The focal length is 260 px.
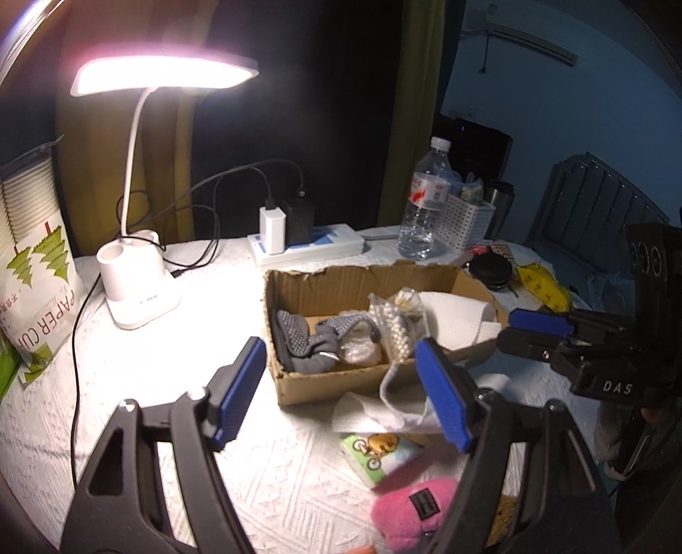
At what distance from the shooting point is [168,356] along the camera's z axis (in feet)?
0.723

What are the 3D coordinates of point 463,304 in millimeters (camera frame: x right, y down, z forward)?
(147, 35, 284)

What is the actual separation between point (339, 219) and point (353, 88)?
0.519 metres

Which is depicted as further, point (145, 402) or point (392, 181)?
point (392, 181)

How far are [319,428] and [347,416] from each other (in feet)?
0.106

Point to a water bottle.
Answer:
(423, 200)

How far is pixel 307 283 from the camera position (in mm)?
281

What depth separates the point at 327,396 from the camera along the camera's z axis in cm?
21.0

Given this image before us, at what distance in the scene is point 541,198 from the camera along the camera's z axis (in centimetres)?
157.7

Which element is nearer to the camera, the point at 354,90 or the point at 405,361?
the point at 405,361

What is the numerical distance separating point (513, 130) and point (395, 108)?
140.7cm

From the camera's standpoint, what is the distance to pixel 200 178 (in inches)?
24.90

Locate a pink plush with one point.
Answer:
[415, 512]

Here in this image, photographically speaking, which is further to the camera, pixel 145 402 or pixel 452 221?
pixel 452 221

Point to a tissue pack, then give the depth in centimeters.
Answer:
[377,454], 16.3 centimeters

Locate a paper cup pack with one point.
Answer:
(36,273)

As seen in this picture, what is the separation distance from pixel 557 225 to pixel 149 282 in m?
2.391

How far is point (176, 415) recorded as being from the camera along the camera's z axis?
0.060 m

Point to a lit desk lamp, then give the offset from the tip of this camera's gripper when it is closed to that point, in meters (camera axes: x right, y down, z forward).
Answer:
(140,281), offset (-0.248, -0.026, 0.127)

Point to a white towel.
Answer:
[458,313]

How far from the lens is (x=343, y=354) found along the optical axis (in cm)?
24.0

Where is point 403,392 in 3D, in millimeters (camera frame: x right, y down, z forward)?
(65, 119, 241)

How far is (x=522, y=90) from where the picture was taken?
1.277 m
